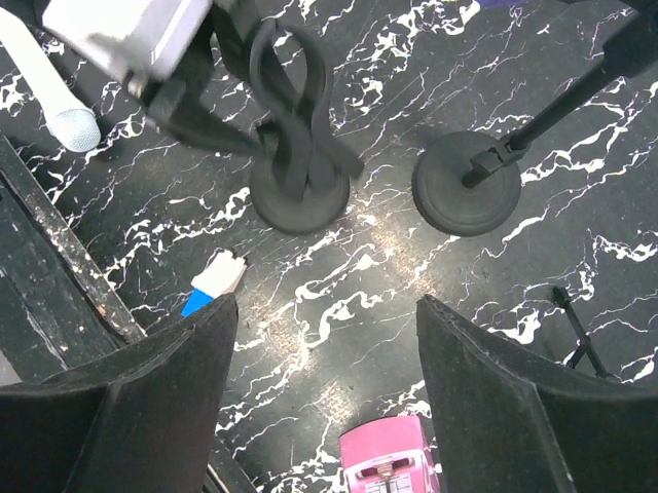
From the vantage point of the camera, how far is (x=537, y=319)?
435 millimetres

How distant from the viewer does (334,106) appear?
0.459 m

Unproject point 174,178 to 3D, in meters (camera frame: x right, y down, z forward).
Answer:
(-0.182, -0.085, 0.470)

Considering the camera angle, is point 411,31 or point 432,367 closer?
point 432,367

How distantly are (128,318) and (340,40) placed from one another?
408 mm

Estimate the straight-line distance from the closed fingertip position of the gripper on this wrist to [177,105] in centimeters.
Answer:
13.0

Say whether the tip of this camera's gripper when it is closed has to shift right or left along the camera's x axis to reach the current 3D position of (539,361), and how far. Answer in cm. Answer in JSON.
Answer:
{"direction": "right", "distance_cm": 4.7}

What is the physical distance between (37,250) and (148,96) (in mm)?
394

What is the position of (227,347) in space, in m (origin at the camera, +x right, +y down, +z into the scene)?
(-0.034, 0.033, 0.136)

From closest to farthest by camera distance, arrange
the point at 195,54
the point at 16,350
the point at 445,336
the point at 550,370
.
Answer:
the point at 550,370 → the point at 445,336 → the point at 195,54 → the point at 16,350

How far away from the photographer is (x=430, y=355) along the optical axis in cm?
12.7

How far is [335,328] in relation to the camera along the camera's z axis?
45.1 centimetres

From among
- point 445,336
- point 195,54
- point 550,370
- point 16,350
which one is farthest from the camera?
point 16,350

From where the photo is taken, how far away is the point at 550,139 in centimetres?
44.0

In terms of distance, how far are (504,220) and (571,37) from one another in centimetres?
21.9

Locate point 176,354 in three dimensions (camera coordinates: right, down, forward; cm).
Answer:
(-3.4, 2.3, 9.0)

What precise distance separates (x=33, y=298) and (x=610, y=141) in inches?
27.08

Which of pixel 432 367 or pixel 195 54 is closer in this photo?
pixel 432 367

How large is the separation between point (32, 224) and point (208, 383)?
0.502 m

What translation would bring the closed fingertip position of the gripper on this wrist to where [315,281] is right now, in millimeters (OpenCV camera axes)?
(-15, 15, 305)

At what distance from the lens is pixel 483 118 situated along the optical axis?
44.6 cm

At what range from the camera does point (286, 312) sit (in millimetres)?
456

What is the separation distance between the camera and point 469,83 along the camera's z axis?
44.8 cm

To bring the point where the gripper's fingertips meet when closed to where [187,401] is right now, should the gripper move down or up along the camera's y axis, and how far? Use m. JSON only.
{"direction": "down", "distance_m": 0.017}

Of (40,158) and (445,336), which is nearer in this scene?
(445,336)

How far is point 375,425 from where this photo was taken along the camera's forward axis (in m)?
0.434

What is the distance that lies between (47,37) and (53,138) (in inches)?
4.91
